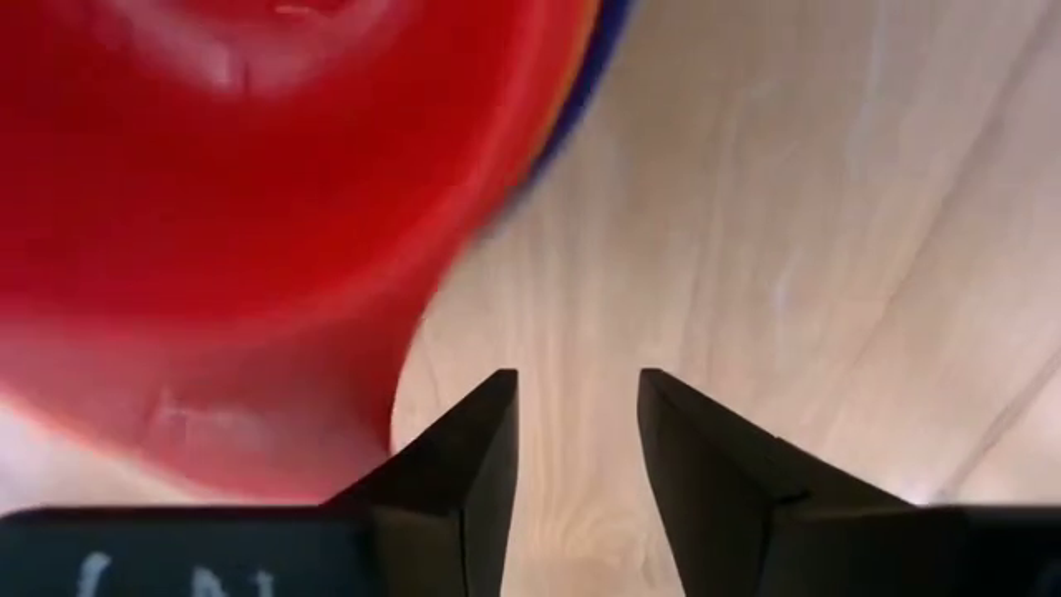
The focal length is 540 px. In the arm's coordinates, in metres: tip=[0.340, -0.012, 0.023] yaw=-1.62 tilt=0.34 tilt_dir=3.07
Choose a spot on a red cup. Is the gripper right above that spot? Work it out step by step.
Red cup: pixel (267, 151)
Going straight down, the gripper lands at: (578, 313)
Offset right in the picture ~ -0.061 m
Offset up in the picture ~ 0.043 m
Picture right, in the arm's axes = (cos(yaw), sin(yaw)) = (cos(-1.62), sin(-1.62)) = (-0.049, -0.999)
Picture up, in the arm's axes = (-sin(yaw), cos(yaw)) = (0.999, -0.049)
Move = offset right * picture right + offset up * picture up = -0.061 * (-0.049, -0.999) + 0.043 * (0.999, -0.049) = (0.046, 0.059) m
Goal = tip + move = (0.340, -0.012) + (0.046, 0.059) = (0.386, 0.047) m
Distance to move = sqrt(0.046**2 + 0.059**2) = 0.075 m
Lined up (within 0.02 m)? 0.075 >= 0.02, so no
